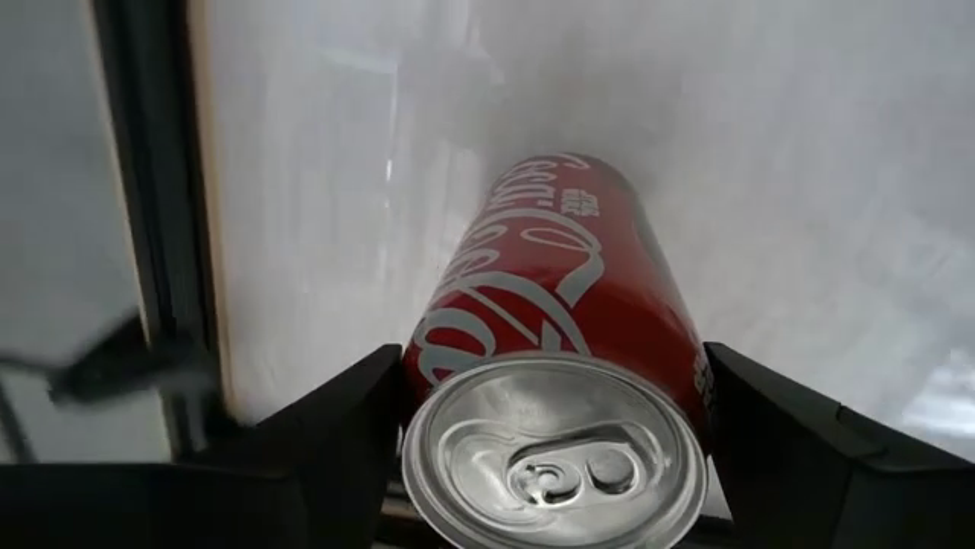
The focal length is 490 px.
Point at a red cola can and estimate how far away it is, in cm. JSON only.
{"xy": [553, 455], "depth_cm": 8.3}
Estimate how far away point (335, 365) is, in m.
0.238
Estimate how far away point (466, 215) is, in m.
0.197
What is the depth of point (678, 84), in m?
0.168
